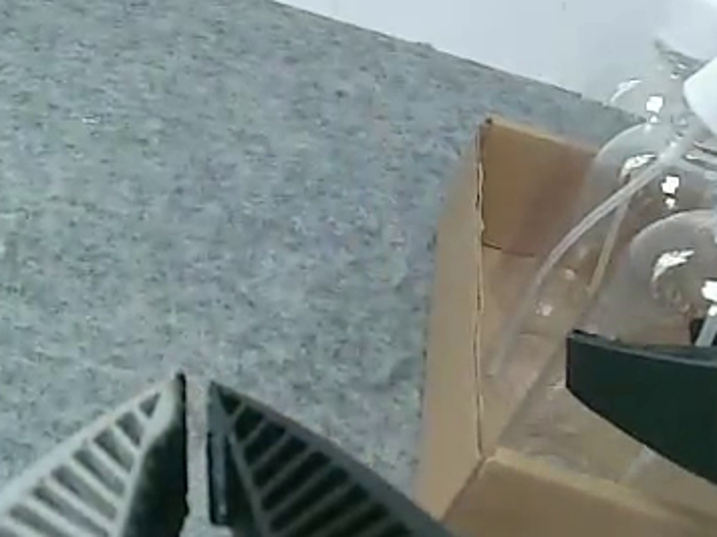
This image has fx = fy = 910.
Q1. Quick check: how far is the spot at 262,314 from the spot at 5,361 (inches)?
A1. 3.1

Q2. What's the depth to the spot at 234,131 (inches)?
A2. 14.2

Q3. I'm wondering how far the spot at 234,131 is from the spot at 137,137. (in inches)
A3. 1.6

